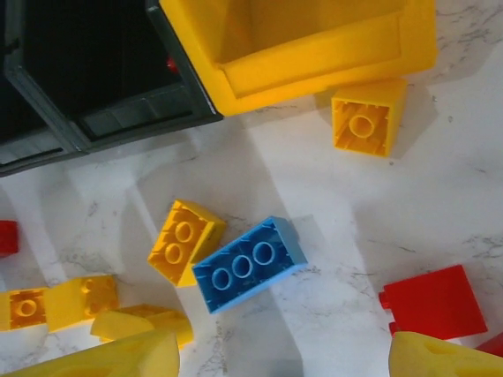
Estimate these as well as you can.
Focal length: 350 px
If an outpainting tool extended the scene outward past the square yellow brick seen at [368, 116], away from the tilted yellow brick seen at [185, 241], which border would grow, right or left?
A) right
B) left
A)
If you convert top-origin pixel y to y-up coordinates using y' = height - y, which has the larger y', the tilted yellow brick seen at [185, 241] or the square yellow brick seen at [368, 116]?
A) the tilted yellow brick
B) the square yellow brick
B)
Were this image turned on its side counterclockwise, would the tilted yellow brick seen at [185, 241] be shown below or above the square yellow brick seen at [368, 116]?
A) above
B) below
B)
